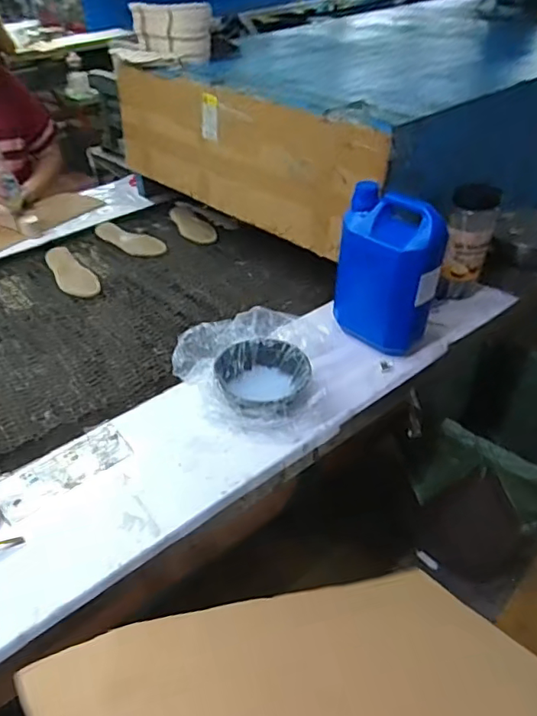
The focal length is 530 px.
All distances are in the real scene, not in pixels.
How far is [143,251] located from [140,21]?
25.01 inches

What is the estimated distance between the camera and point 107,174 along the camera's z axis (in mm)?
2340

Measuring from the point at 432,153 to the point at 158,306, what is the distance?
658 mm

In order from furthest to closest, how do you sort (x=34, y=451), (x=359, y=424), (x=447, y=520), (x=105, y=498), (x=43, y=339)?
1. (x=447, y=520)
2. (x=43, y=339)
3. (x=359, y=424)
4. (x=34, y=451)
5. (x=105, y=498)

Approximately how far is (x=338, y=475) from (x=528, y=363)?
62.4cm

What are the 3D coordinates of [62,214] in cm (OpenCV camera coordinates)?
(-64.8, -43.2, 169.1)

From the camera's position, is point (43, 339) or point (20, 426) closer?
point (20, 426)

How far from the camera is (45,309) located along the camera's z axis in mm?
1285

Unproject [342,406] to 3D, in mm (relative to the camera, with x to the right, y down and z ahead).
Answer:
(129, 92, 940)

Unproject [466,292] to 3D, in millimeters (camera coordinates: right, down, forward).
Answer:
(431, -130, 1236)

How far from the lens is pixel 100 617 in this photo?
1.07 m

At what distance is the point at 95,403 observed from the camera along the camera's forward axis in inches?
39.45

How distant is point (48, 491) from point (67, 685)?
419mm

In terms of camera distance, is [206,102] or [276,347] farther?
[206,102]

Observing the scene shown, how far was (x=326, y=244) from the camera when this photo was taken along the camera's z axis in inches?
47.53

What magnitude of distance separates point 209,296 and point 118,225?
19.18 inches

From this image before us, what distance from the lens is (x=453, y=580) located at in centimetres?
154.8

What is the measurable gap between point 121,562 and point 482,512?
1049mm

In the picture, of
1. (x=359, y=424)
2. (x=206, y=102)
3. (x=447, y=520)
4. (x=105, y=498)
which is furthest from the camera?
(x=447, y=520)

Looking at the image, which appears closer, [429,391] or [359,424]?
[359,424]

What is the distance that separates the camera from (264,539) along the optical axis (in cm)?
132.6

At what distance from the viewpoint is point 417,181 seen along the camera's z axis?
1116 millimetres

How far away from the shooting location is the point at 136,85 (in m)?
1.49
